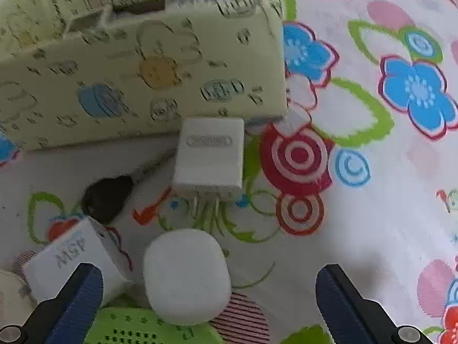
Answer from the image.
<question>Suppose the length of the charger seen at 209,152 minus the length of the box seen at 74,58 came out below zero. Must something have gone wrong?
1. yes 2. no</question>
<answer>2.</answer>
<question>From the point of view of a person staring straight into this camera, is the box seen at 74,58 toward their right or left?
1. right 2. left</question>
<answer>1.</answer>
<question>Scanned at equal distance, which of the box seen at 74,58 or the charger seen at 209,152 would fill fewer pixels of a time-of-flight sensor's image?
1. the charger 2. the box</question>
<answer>1.</answer>
